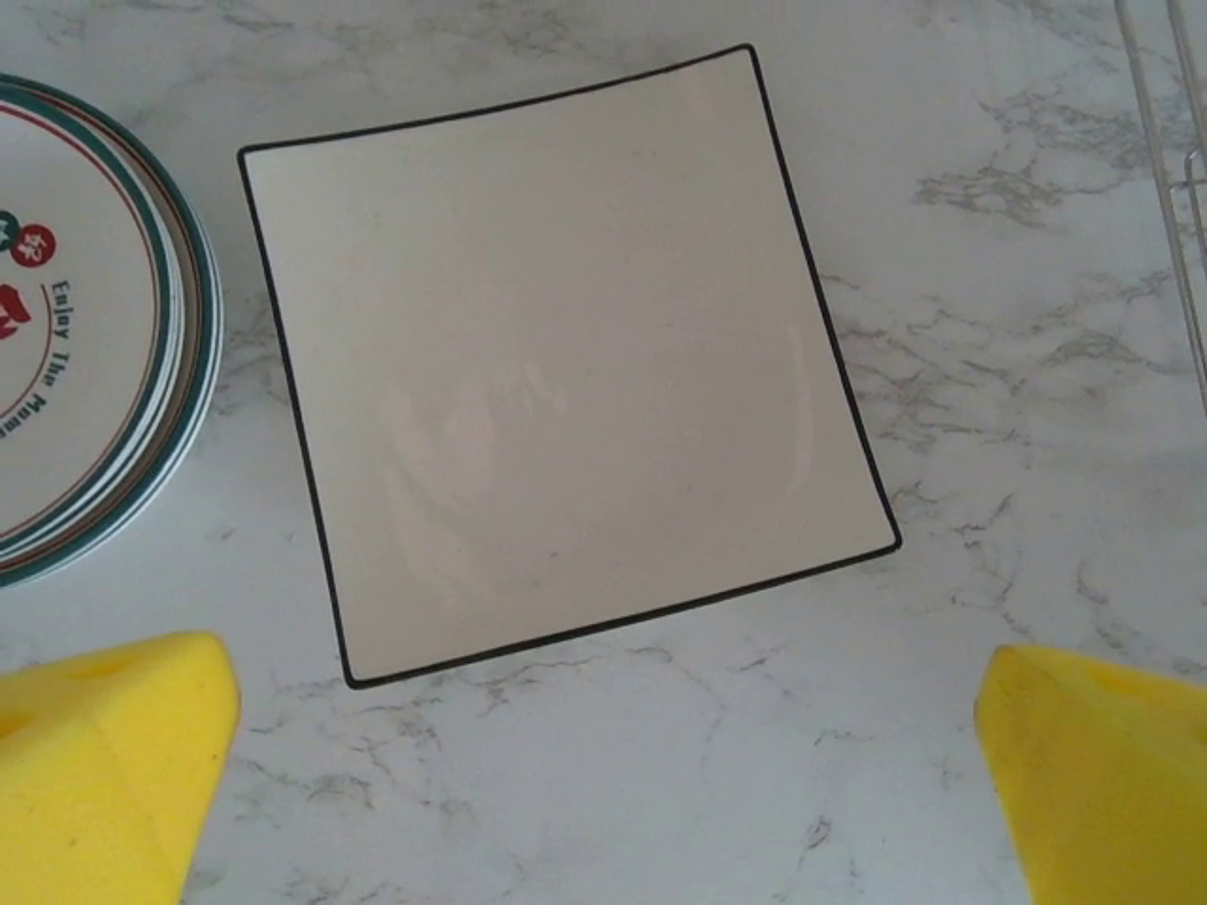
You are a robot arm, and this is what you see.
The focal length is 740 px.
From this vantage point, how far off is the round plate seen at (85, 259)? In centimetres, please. around 27.1 cm
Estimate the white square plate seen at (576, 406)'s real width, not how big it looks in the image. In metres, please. around 0.214 m
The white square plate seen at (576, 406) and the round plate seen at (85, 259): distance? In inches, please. around 7.5 in
